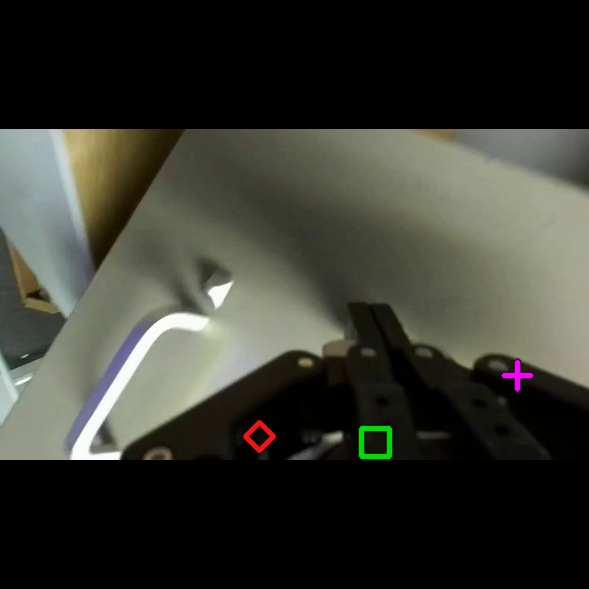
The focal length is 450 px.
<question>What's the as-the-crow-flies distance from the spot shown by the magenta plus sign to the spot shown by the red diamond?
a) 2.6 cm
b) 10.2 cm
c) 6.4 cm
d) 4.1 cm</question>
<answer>c</answer>
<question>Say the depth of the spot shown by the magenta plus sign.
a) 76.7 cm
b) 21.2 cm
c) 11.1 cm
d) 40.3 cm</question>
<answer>c</answer>
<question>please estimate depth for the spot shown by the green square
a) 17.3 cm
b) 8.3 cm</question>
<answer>b</answer>
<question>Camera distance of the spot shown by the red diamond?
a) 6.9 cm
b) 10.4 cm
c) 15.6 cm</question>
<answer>b</answer>
